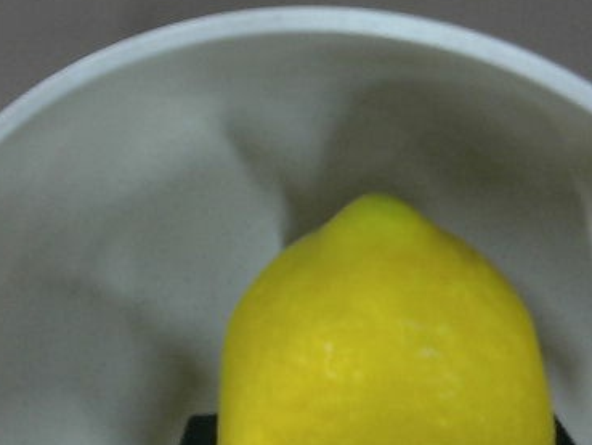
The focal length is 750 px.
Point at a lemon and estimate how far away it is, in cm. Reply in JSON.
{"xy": [387, 415], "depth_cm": 11.5}
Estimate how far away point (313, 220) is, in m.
0.182
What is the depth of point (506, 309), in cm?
12.5
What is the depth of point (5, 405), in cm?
15.1
